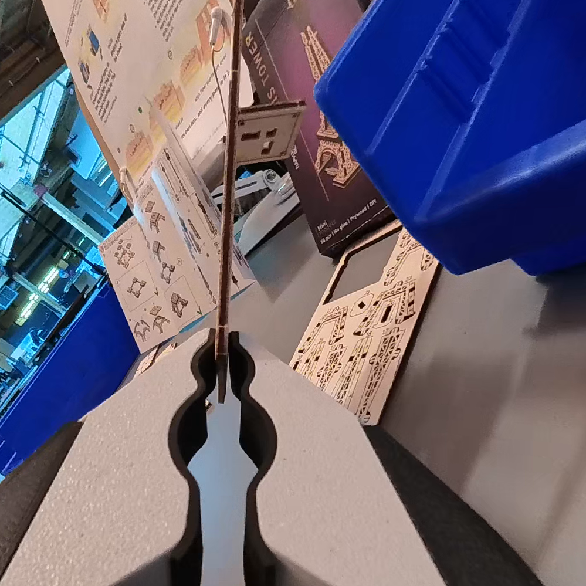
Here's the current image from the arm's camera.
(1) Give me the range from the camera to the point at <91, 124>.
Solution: 63.3 centimeters.
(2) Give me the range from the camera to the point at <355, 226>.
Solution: 32.8 centimeters.
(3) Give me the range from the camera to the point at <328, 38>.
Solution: 33.3 centimeters.
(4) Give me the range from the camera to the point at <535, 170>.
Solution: 14.1 centimeters.
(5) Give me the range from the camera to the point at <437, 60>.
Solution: 19.5 centimeters.
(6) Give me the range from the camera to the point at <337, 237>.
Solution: 33.8 centimeters.
